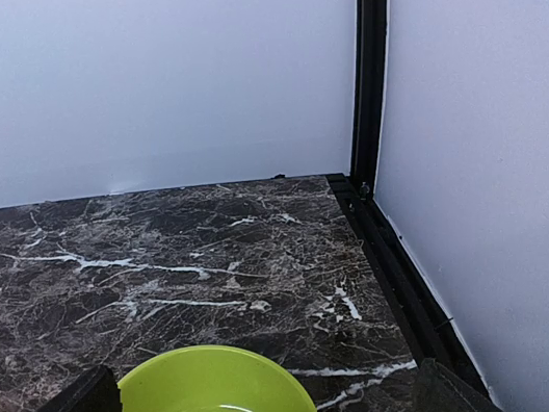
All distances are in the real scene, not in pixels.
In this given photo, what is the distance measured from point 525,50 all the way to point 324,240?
0.248 m

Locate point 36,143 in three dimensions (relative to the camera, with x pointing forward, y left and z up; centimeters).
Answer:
(42.9, 34.1, 9.1)

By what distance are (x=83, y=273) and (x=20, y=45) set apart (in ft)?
1.058

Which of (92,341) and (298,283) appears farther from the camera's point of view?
(298,283)

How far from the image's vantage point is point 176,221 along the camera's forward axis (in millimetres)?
390

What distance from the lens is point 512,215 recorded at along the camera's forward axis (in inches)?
8.60

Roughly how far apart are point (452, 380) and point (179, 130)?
17.29 inches

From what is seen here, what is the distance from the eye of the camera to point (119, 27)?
1.236 ft

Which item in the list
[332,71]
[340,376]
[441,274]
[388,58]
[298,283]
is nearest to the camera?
[340,376]

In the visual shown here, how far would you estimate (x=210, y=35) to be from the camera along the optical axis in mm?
400

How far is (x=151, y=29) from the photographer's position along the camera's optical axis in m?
0.385

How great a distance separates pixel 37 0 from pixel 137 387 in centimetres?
46.2

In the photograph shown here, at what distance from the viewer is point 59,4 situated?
1.134ft

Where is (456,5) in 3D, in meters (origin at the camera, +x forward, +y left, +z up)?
(0.244, -0.156, 0.170)

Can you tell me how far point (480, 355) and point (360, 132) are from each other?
1.035ft

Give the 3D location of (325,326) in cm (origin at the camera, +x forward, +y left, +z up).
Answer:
(26.0, -4.0, -9.1)

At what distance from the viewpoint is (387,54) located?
40.3cm

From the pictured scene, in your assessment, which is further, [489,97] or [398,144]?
[398,144]

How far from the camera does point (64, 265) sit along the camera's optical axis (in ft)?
1.062

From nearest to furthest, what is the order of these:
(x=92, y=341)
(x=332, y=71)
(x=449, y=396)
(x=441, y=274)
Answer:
(x=449, y=396), (x=92, y=341), (x=441, y=274), (x=332, y=71)

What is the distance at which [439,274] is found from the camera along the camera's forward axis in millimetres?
328

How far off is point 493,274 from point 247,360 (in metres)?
0.199

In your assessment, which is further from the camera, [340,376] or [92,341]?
[92,341]
